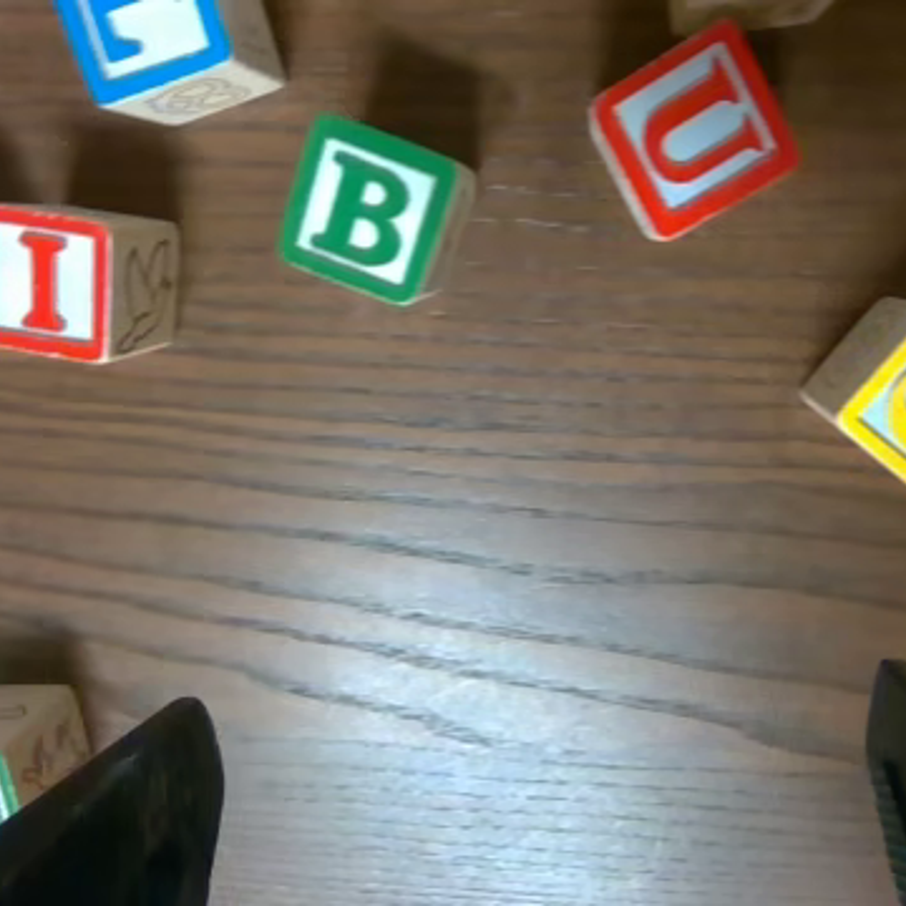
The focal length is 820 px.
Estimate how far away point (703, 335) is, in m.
0.191
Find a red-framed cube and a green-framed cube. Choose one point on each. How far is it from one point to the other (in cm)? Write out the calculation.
Red-framed cube: pixel (76, 265), depth ≈ 16.7 cm
Green-framed cube: pixel (378, 212), depth ≈ 16.0 cm
Difference in the image plane ≈ 6.4 cm
Depth difference = 16.7 - 16.0 = 0.7 cm
Total distance = √(difference in the image plane² + depth difference²) = √(6.4² + 0.7²) = 6.4 cm
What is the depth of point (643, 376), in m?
0.194
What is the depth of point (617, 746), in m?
0.220
